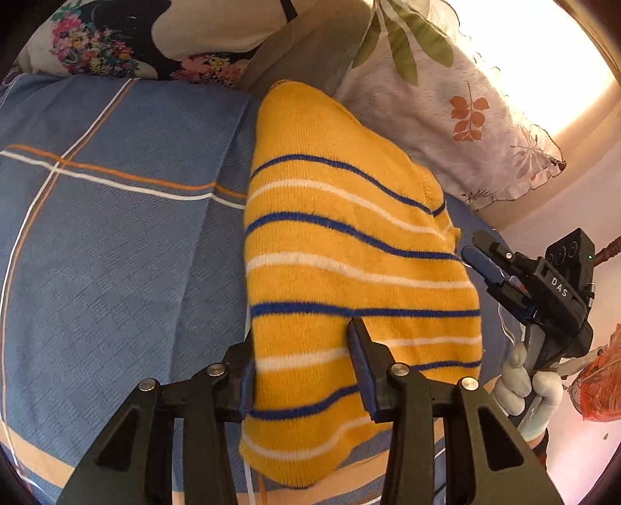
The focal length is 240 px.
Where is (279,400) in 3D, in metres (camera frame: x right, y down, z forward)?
(-0.012, 0.054, 0.082)

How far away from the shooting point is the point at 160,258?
0.399ft

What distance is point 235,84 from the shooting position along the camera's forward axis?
0.765 ft

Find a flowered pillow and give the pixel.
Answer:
[116, 43]

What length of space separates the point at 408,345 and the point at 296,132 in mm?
157

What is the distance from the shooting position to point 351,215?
130 mm

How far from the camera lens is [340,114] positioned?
168 millimetres

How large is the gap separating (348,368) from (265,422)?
0.153ft

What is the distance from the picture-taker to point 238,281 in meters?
0.141

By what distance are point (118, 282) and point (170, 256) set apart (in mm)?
37

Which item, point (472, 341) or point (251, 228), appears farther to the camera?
point (472, 341)

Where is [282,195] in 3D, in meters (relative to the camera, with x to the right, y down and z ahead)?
(-0.014, -0.033, 0.116)

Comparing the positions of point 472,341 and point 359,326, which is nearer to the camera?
point 359,326

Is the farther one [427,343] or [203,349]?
[427,343]

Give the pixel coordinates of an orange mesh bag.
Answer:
(599, 385)

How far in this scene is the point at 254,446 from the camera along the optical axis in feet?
0.251

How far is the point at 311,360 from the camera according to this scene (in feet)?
0.301

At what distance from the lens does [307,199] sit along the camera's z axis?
0.386 ft

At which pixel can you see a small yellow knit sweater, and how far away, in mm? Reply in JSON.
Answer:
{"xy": [349, 272], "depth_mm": 120}

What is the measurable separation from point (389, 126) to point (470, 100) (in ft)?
0.407

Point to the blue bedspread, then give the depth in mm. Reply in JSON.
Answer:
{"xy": [116, 251], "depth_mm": 108}
